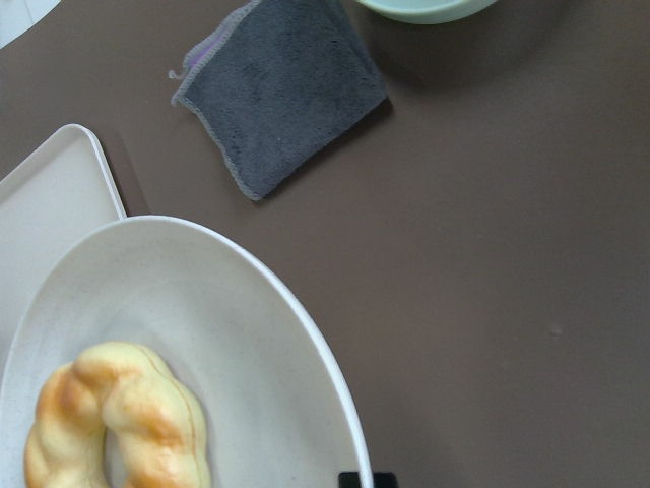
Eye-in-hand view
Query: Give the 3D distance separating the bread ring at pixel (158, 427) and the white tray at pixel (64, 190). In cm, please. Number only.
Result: 31.9
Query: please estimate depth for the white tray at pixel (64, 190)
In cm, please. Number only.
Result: 42.1
